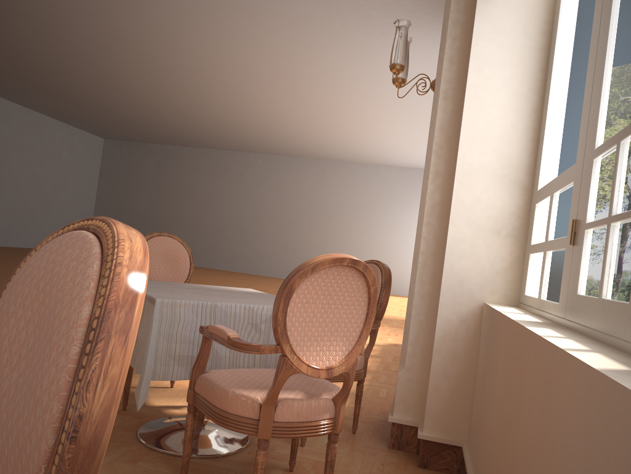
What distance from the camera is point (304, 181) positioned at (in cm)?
1777

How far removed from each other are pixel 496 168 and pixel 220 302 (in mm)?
1389

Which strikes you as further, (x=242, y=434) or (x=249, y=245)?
(x=249, y=245)

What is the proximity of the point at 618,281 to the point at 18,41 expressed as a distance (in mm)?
11074

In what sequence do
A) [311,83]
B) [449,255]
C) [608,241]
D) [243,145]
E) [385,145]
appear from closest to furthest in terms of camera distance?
1. [608,241]
2. [449,255]
3. [311,83]
4. [385,145]
5. [243,145]

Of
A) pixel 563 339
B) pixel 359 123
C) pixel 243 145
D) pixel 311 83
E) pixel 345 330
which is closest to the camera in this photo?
pixel 563 339

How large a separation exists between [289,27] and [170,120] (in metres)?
7.94

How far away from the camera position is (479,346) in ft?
8.05

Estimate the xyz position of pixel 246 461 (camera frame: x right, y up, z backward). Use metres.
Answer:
(-0.30, -0.93, -2.34)

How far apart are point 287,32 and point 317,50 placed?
2.31 feet

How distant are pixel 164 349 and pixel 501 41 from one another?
6.64 ft

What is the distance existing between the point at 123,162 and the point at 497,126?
18.4 meters

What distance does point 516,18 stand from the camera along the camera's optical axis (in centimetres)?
254

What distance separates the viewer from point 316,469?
2356mm

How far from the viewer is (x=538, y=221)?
7.53ft

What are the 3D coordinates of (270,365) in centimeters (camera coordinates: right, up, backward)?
(-19, -51, -231)

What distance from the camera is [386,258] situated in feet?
56.2

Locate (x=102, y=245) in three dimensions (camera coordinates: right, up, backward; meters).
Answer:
(-0.28, 0.00, -0.71)

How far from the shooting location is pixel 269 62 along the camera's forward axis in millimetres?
9154

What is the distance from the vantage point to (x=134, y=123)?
15.9m

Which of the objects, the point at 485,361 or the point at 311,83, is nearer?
the point at 485,361

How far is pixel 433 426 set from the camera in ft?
8.30

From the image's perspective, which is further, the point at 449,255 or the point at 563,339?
the point at 449,255
